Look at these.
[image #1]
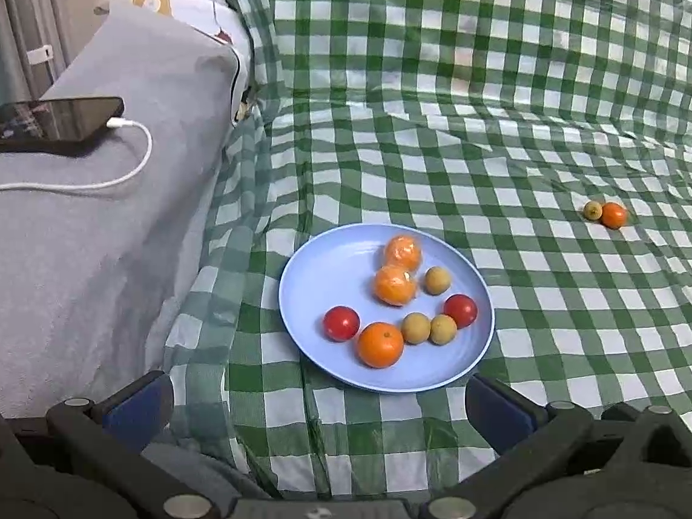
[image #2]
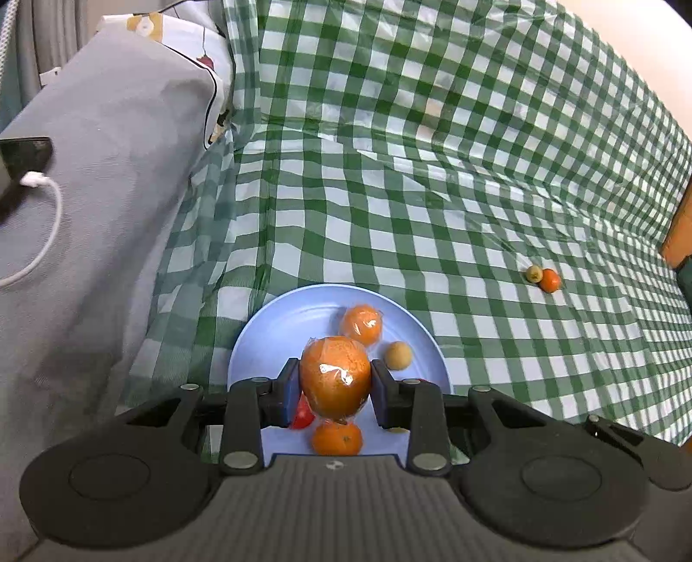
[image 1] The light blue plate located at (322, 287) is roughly 0.199 m across.
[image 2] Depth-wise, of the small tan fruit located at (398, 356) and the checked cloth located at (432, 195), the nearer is the small tan fruit.
